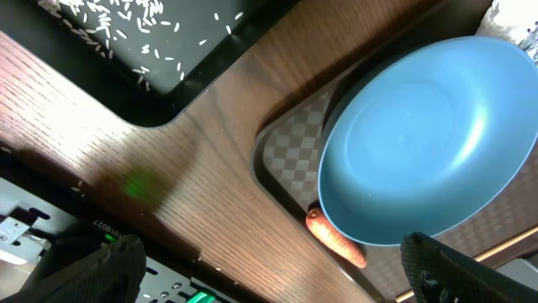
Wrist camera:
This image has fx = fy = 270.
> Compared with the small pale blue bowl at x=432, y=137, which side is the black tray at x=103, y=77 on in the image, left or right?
left
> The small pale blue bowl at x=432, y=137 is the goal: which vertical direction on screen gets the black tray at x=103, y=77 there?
down
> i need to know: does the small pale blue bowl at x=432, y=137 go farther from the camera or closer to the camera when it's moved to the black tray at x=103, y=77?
closer
